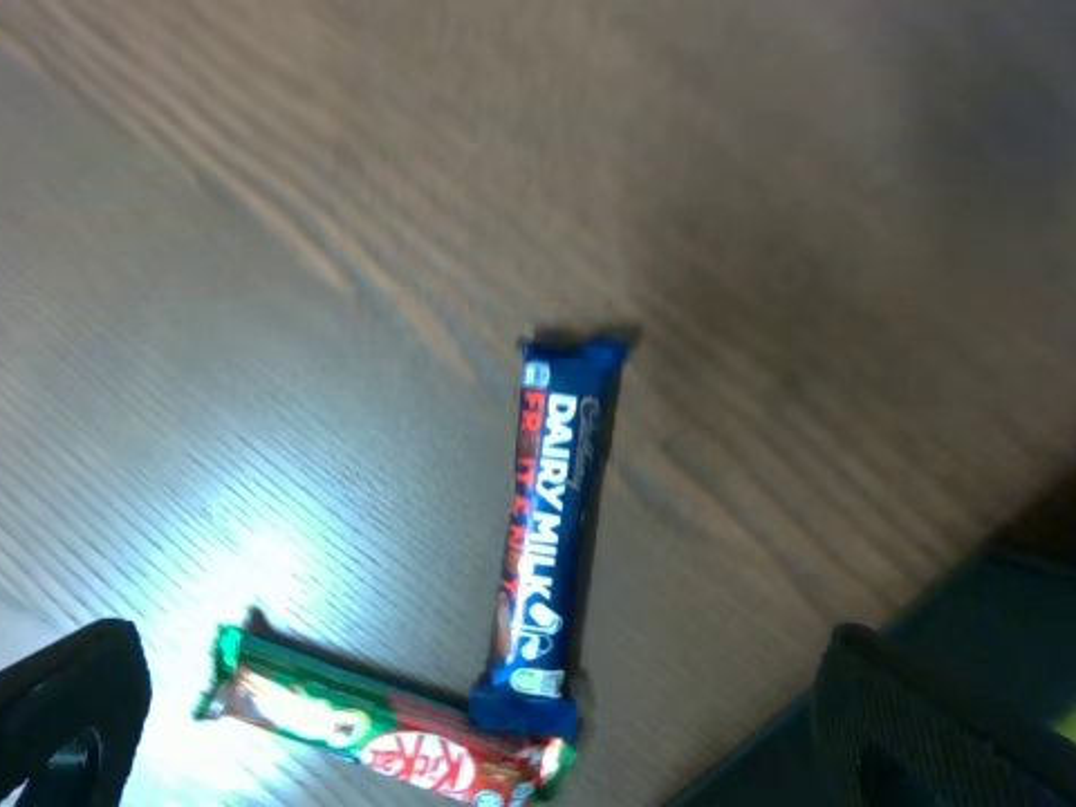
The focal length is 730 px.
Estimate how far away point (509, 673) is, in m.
0.262
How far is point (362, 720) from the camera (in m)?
0.263
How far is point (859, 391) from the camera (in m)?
0.271
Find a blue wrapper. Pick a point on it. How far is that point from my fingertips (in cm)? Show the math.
Where the fingertips would meet: pixel (467, 661), depth ~ 9.5 cm
Blue wrapper: pixel (521, 702), depth ~ 26.3 cm
Forward = object depth - fingertip depth = 26.3 - 9.5 = 16.8 cm
Right of the fingertips ~ 1.8 cm
Down from the fingertips ~ 7.4 cm
Distance = sqrt(forward**2 + right**2 + down**2) = sqrt(16.8**2 + 1.8**2 + 7.4**2) = 18.4 cm
